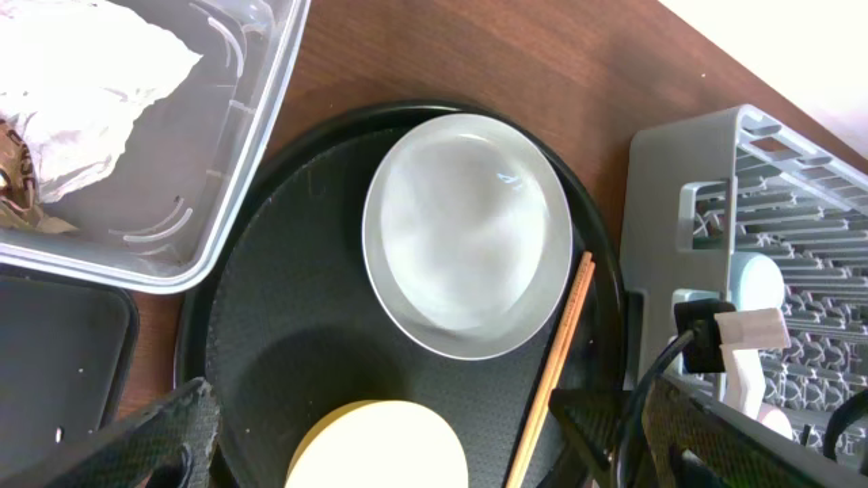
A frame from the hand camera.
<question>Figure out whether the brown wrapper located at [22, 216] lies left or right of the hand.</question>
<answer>Left, no doubt.</answer>
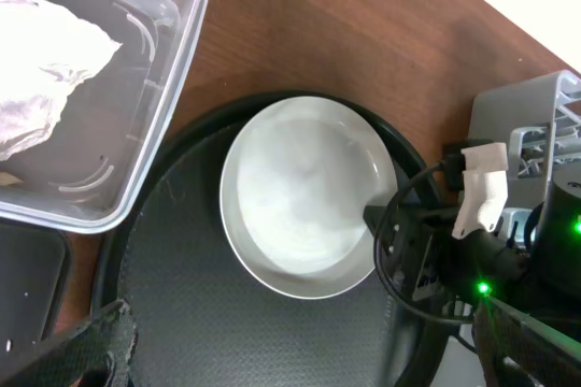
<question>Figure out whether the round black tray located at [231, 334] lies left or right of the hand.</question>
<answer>Left, no doubt.</answer>
